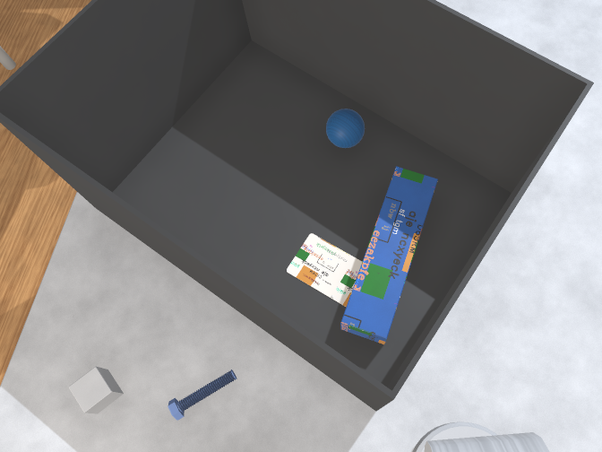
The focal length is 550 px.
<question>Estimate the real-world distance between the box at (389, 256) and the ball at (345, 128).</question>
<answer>160 millimetres.</answer>
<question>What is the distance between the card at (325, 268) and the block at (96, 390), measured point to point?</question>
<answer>265 millimetres.</answer>
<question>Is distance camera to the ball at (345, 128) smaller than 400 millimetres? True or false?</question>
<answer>False.</answer>
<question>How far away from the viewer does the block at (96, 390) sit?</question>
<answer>562 millimetres.</answer>
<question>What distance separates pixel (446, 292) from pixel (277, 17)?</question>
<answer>376 millimetres.</answer>
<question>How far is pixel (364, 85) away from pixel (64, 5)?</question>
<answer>1259 millimetres.</answer>
